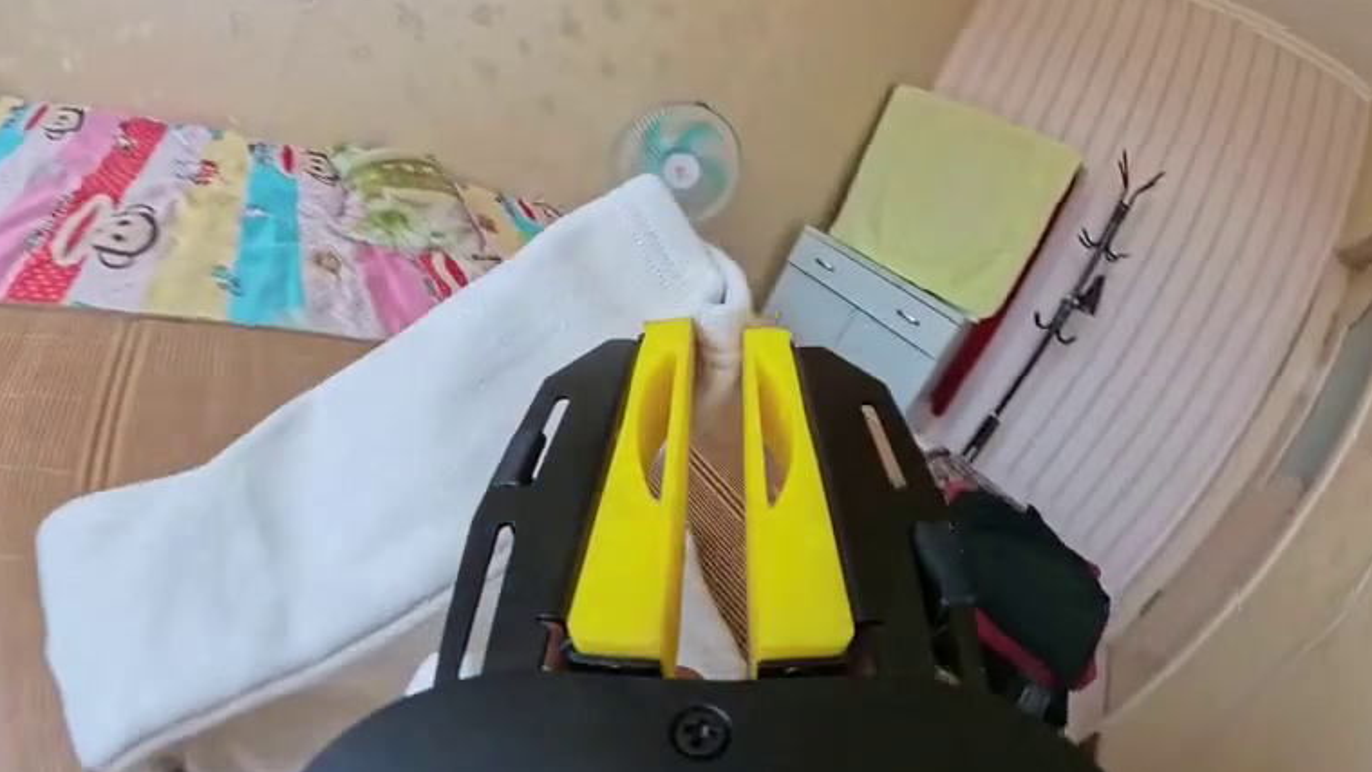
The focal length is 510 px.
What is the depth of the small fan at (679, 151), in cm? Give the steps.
True size ≈ 44.5 cm
Endpoints: (631, 125), (737, 184)
Apparent size = √((737 - 631)² + (184 - 125)²) = 121 px
Distance = focal length · true size / apparent size = 510 · 44.5 / 121 = 187.6 cm
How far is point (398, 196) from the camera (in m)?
1.182
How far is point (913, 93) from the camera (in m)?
2.733
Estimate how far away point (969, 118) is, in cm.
255.5
